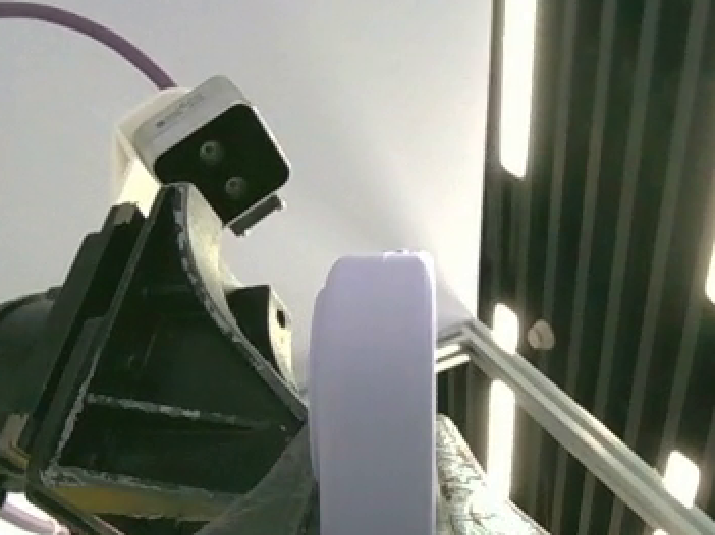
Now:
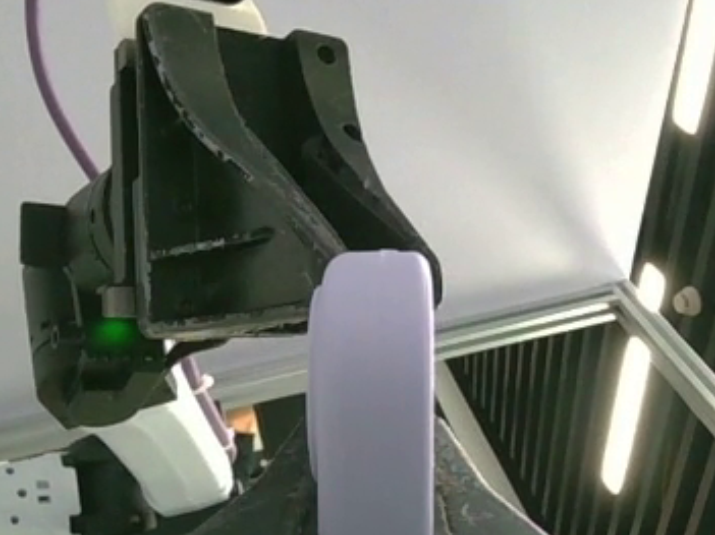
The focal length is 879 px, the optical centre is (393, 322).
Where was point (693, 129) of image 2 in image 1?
[521, 172]
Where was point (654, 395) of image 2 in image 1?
[523, 432]
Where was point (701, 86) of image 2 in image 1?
[523, 133]
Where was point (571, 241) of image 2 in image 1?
hidden
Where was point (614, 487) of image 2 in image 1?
hidden
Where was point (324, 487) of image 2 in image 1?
on the gripper
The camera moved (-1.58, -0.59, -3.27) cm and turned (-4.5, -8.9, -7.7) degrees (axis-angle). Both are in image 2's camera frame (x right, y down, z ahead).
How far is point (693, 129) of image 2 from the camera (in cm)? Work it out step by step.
Match in image 1: (521, 172)
Lens distortion: small
With the camera's turn undone = (521, 172) rotated by (4.5, 8.9, 7.7) degrees = (693, 122)
Disparity in y = 122 - 129 = -7 px, too small to triangulate
Depth: about 281.3 cm
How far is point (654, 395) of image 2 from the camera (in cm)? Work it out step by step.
Match in image 1: (523, 432)
Lens distortion: small
With the camera's turn undone = (523, 432) rotated by (4.5, 8.9, 7.7) degrees = (653, 391)
Disparity in y = 391 - 395 = -4 px, too small to triangulate
Depth: about 323.6 cm
